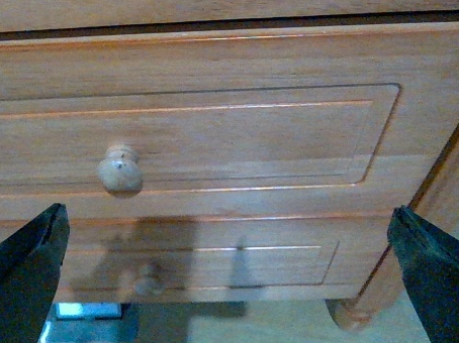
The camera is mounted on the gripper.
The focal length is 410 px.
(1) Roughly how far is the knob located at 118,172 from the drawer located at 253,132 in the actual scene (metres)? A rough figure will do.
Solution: Approximately 0.08 m.
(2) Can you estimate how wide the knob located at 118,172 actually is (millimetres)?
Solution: 26 mm wide.
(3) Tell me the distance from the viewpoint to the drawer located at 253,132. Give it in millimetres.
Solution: Close to 226 mm.
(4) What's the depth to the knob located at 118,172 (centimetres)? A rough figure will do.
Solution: About 24 cm.
